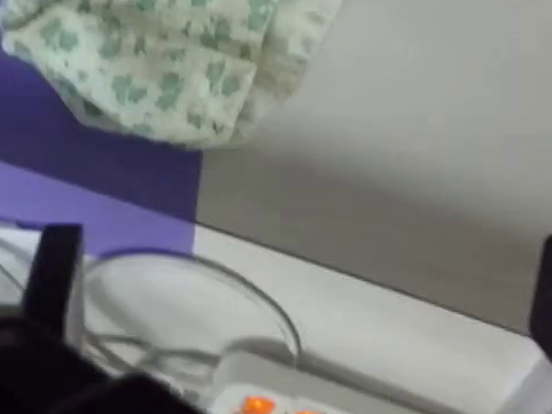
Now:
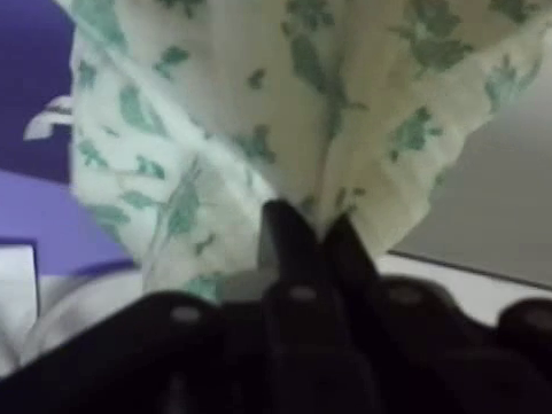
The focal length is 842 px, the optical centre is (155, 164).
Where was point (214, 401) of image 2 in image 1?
on the gripper
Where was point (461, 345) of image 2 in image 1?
on the gripper
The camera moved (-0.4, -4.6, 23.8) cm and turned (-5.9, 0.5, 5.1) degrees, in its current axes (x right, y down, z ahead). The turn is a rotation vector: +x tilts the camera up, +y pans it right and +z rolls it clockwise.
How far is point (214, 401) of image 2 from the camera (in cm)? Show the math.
In image 1: it moves with the camera, so can't triangulate
Estimated depth ≈ 12.3 cm
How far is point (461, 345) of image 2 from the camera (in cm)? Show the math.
In image 1: it moves with the camera, so can't triangulate
Estimated depth ≈ 11.0 cm
